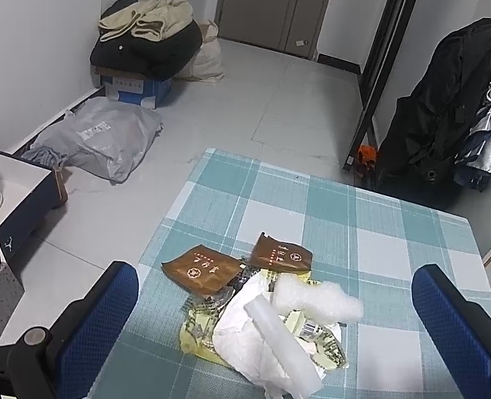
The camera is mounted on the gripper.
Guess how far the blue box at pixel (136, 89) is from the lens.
1291 millimeters
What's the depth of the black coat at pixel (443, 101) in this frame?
476 millimeters
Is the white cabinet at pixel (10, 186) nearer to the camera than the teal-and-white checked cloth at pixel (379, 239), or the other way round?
the teal-and-white checked cloth
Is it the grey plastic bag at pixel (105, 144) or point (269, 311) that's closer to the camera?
point (269, 311)
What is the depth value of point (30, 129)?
935 millimeters
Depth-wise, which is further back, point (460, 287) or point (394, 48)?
point (394, 48)
